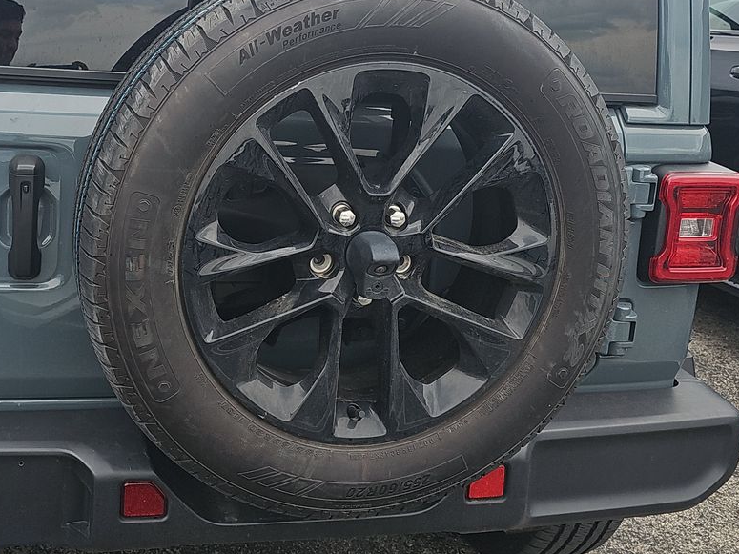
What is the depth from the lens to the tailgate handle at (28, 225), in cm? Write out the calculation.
Opposite edges: (27, 155), (25, 280)
Actual span parallel to the image plane ~ 20.1 cm
Apparent span = sqrt((27 - 25)**2 + (280 - 155)**2) = 125 px
Focal length ~ 1010 px
Distance from the camera = focal length * actual span / apparent span = 1010 * 20.1 / 125 = 162.4 cm
